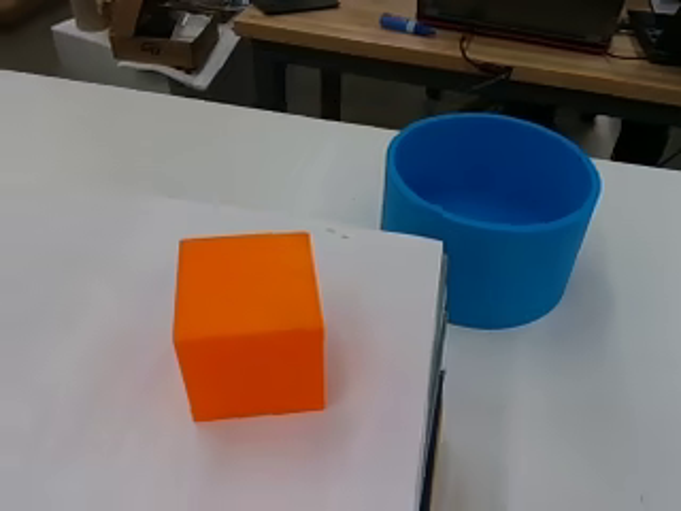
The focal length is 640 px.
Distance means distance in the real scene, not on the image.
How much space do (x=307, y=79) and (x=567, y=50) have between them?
158.8 cm

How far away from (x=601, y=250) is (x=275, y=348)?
0.456 metres

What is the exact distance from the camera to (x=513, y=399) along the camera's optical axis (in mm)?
466

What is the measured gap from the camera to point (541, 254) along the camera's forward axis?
0.470m

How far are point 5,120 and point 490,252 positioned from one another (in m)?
0.558

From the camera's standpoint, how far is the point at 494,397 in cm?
46.7

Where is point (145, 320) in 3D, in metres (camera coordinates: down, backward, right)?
(0.028, -0.279, -0.085)

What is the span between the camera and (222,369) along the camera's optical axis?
0.225 meters

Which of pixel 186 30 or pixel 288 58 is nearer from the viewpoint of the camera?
pixel 288 58

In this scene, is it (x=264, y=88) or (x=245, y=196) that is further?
(x=264, y=88)

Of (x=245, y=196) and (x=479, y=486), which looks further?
(x=245, y=196)

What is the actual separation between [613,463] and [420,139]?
29.2 centimetres

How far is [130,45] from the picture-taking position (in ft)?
4.866

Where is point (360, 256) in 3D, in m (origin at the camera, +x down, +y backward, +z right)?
(0.001, -0.315, 0.008)

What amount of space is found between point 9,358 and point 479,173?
44.3 centimetres

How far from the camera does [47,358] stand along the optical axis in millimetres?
262

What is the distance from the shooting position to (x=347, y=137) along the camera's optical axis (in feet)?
2.363

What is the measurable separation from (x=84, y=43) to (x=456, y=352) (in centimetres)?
144.7

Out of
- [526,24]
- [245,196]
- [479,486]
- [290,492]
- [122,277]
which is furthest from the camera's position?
[526,24]

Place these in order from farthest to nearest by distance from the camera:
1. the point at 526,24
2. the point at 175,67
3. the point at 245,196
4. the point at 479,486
the point at 175,67, the point at 526,24, the point at 245,196, the point at 479,486

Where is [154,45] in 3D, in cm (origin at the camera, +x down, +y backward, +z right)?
(-47.7, -147.7, -42.9)

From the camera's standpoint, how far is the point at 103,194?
337 mm

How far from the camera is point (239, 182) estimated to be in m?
0.649
